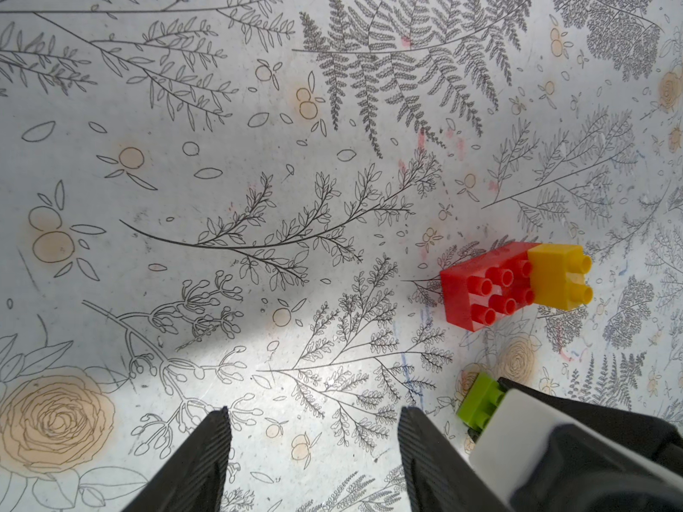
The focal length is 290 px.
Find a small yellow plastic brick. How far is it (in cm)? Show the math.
Position in the image: (562, 265)
Endpoints: (559, 244), (561, 309)
Size in pixels = sqrt((561 - 559)**2 + (309 - 244)**2) = 65 px
True size ~ 3.4 cm
Distance = focal length * true size / size in pixels = 290 * 3.4 / 65 = 15.2 cm
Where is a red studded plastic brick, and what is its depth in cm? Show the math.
Position in the image: (485, 286)
Endpoints: (444, 306), (530, 272)
Size in pixels = sqrt((530 - 444)**2 + (306 - 272)**2) = 92 px
True size ~ 5.1 cm
Distance = focal length * true size / size in pixels = 290 * 5.1 / 92 = 16.1 cm
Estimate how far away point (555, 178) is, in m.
0.200
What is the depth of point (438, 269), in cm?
17.2
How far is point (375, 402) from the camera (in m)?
0.165
